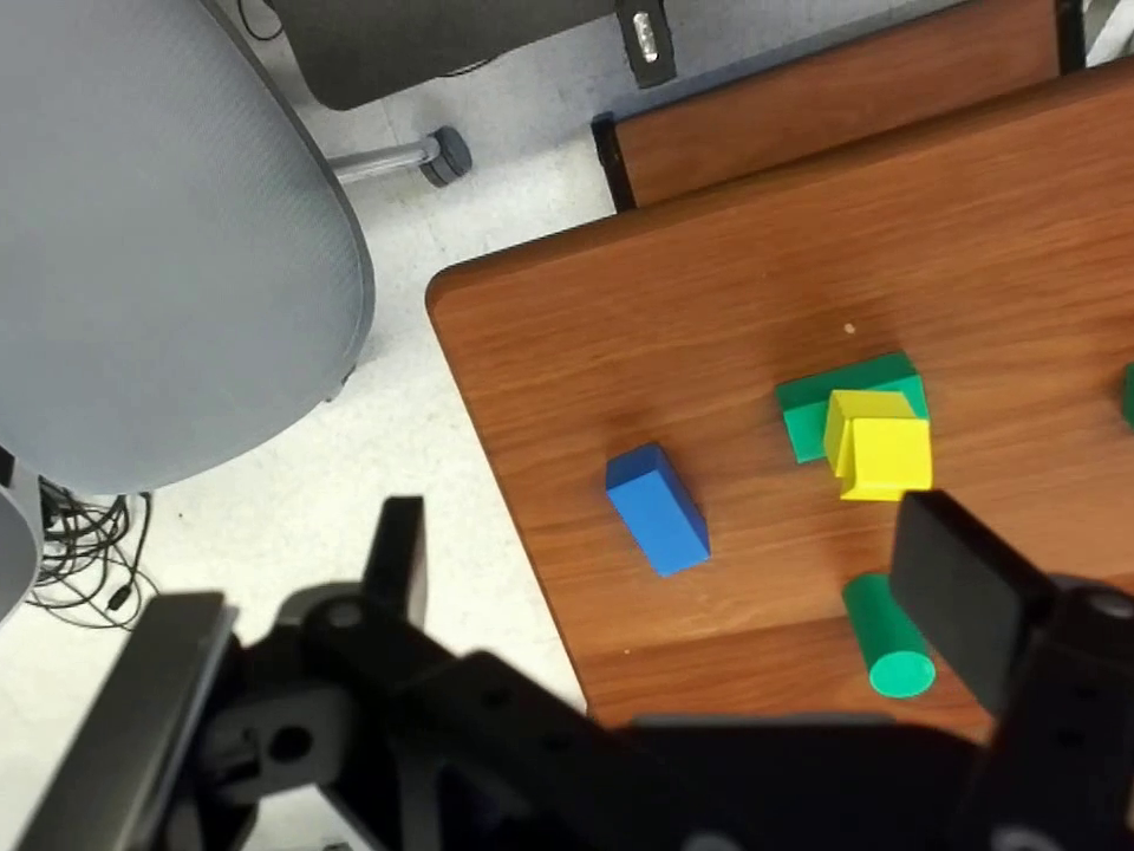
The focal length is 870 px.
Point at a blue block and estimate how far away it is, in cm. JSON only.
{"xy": [658, 514], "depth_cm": 43.4}
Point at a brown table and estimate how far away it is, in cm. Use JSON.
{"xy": [1050, 225], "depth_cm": 37.1}
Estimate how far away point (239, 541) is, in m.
1.612
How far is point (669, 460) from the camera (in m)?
0.455
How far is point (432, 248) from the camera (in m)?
1.244
